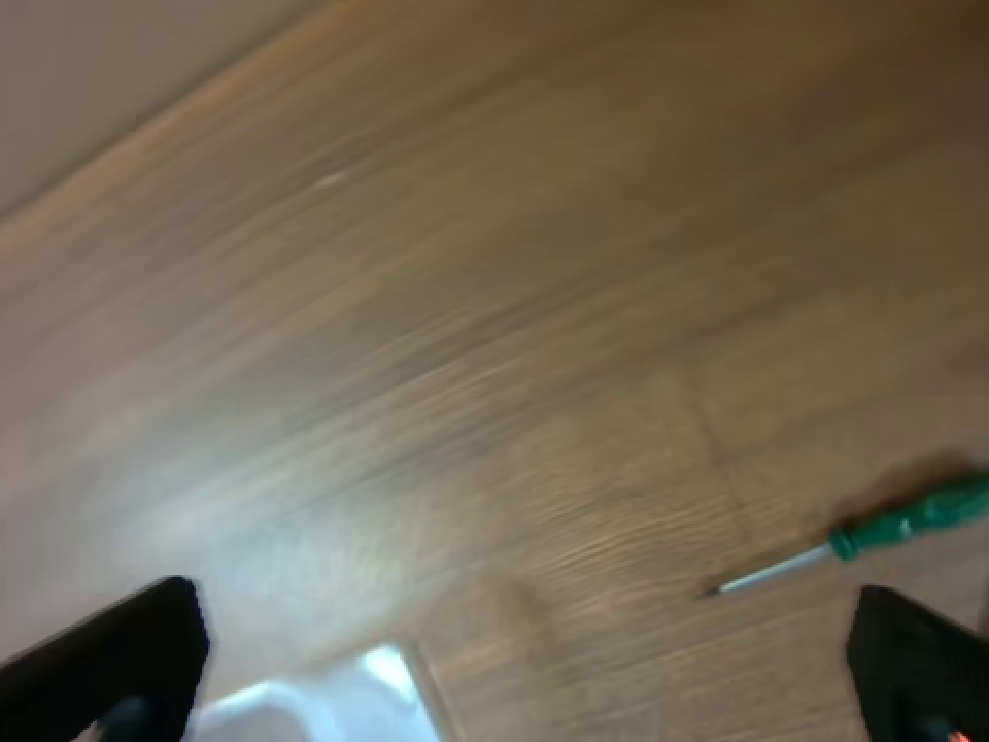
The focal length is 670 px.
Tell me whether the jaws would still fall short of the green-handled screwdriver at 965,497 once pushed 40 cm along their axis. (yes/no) No.
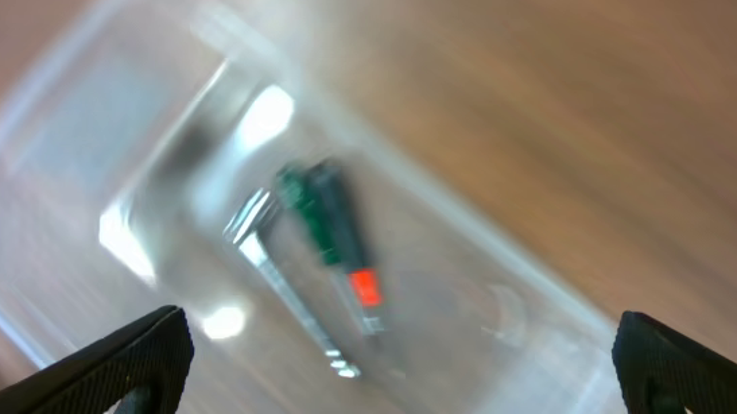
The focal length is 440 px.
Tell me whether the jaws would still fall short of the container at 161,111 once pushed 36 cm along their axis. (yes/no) No.
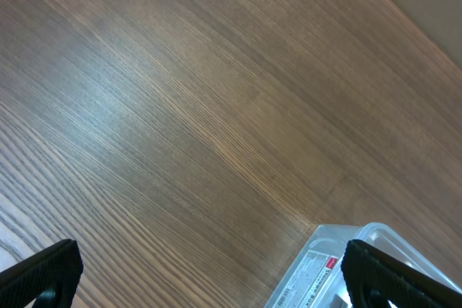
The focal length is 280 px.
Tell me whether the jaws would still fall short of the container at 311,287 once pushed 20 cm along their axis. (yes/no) No.
